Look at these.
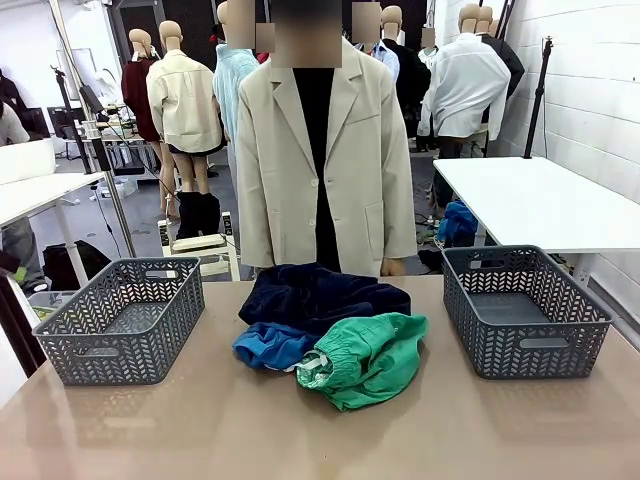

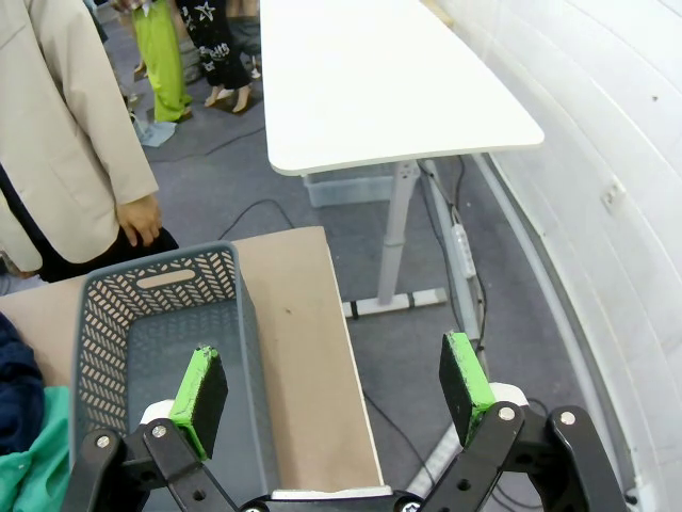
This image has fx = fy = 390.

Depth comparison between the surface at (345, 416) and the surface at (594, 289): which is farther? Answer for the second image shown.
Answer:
the surface at (594, 289)
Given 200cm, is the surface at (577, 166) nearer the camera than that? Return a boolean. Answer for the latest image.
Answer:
true
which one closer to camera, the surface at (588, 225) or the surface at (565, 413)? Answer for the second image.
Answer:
the surface at (565, 413)
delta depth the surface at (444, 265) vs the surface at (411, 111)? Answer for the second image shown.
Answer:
83cm
